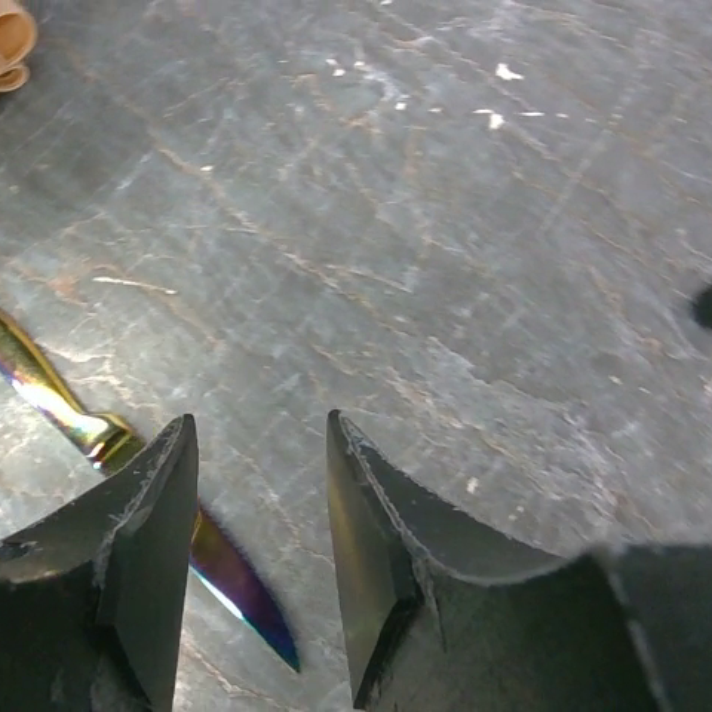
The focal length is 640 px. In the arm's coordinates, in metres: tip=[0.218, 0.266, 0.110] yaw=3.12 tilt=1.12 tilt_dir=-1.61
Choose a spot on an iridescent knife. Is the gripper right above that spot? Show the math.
Iridescent knife: pixel (98, 433)
Spot straight below the gripper: (255, 461)
Gap right in the image ≈ -0.060 m
Gap up in the image ≈ 0.011 m
Image right, in the arm's axes = (cos(yaw), sin(yaw)) = (cos(3.12), sin(3.12)) = (-1.000, 0.022)
Image up, in the arm's axes = (-sin(yaw), cos(yaw)) = (-0.022, -1.000)
Move = gap right * image right + gap up * image up = -0.060 * (-1.000, 0.022) + 0.011 * (-0.022, -1.000) = (0.060, -0.012) m
New position = tip + move = (0.218, 0.266) + (0.060, -0.012) = (0.278, 0.254) m
Length of the move = sqrt(0.060^2 + (-0.012)^2) = 0.061 m
Lined up (within 0.02 m)? 0.061 >= 0.02, so no
